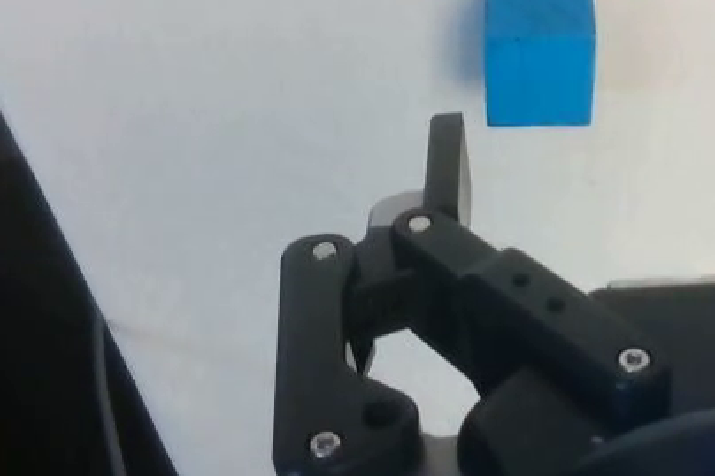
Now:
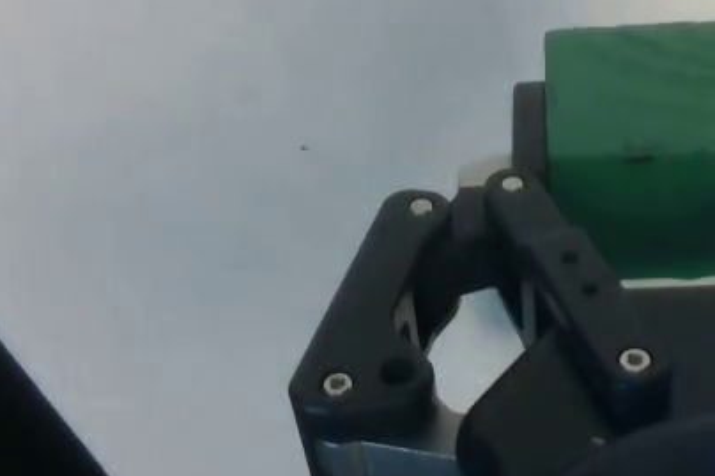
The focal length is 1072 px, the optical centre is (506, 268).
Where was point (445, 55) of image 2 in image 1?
out of view
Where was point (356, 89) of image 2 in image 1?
out of view
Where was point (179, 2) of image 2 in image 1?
out of view
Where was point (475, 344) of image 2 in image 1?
[431, 93]
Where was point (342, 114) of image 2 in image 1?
out of view
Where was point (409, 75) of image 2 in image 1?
out of view
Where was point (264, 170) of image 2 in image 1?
out of view
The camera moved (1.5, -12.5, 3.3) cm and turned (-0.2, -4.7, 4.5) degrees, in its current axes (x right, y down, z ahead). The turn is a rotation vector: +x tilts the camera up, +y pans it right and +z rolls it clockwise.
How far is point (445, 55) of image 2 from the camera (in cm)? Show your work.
Match in image 1: out of view, so can't triangulate
Estimated depth ≈ 39.4 cm
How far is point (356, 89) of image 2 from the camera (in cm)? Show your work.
Match in image 1: out of view, so can't triangulate
Estimated depth ≈ 40.5 cm
